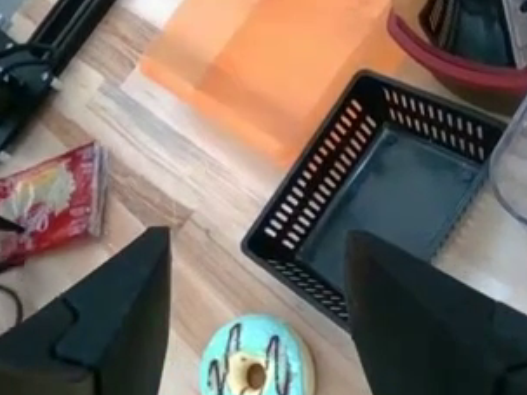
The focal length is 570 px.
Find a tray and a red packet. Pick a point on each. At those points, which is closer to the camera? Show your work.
Tray: at (385, 178), depth ≈ 41.7 cm
Red packet: at (49, 197), depth ≈ 58.6 cm
Compare the depths: 41.7 < 58.6
Closer to the camera: tray
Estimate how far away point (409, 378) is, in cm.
7.7
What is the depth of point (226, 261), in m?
0.461
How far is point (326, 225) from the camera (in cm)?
42.4
